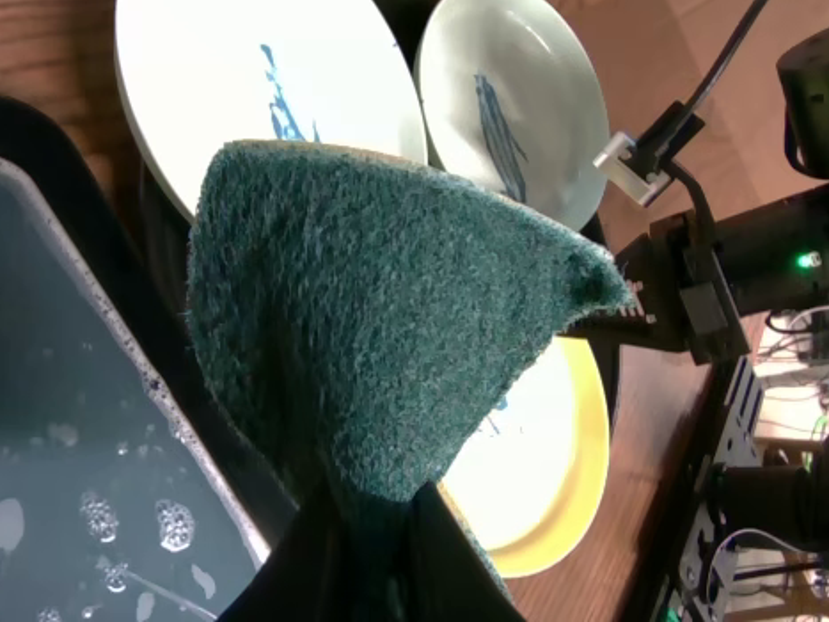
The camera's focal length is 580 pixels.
[request] Ignore everything else; how wide is the green sponge? Roughly is fine.
[reply] 6 centimetres
[request] From the camera, how far is the green sponge? Roughly is fine.
[reply] 8 centimetres
